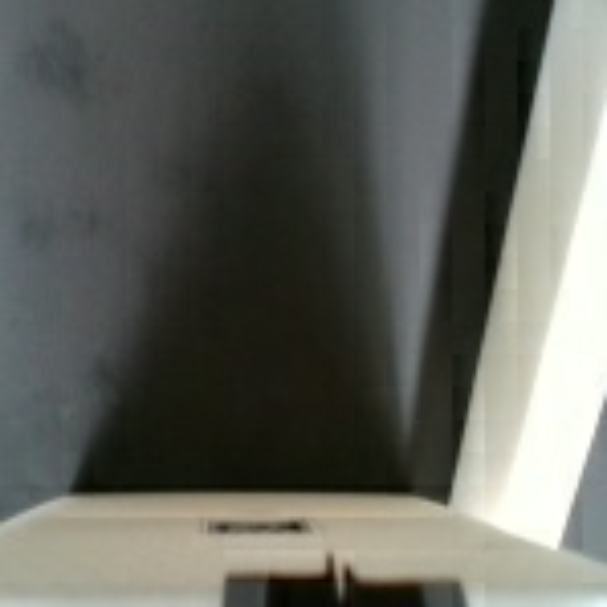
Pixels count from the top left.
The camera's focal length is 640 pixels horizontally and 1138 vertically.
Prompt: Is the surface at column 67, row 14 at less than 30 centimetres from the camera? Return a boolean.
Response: True

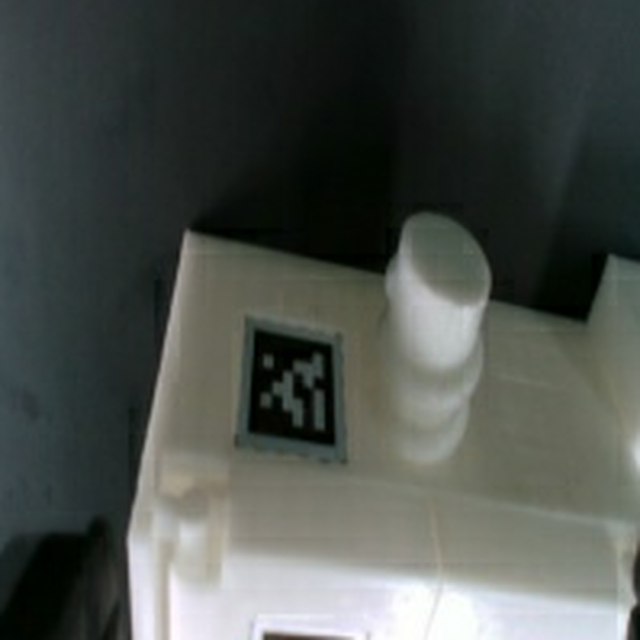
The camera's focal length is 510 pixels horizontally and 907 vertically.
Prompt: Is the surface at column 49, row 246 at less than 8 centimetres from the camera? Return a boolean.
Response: False

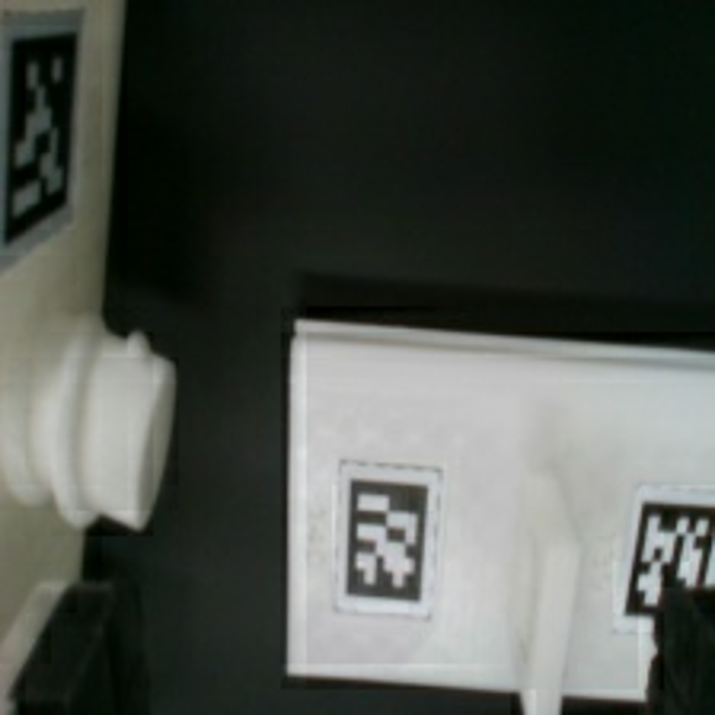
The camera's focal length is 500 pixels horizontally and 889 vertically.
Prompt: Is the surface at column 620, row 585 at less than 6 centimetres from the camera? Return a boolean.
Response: False

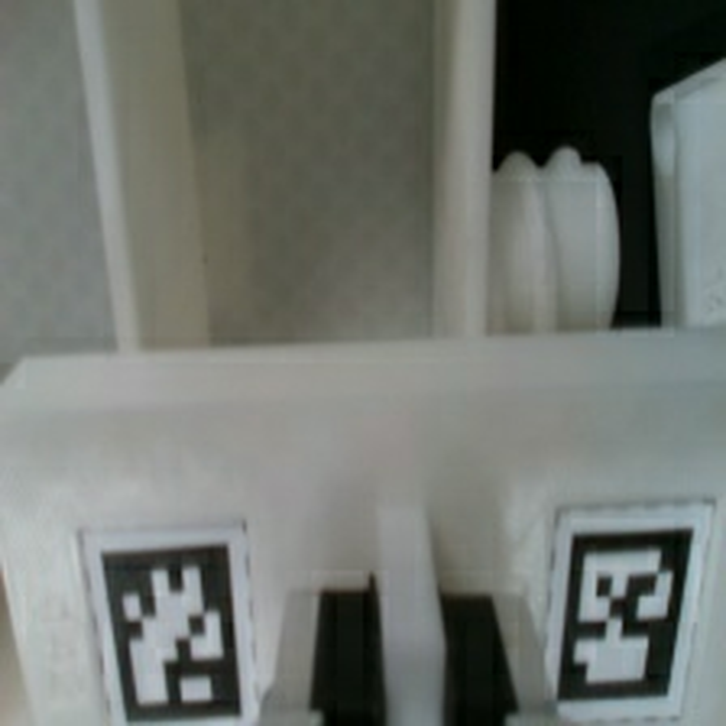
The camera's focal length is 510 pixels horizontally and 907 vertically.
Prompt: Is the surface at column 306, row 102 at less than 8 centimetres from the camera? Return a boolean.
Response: False

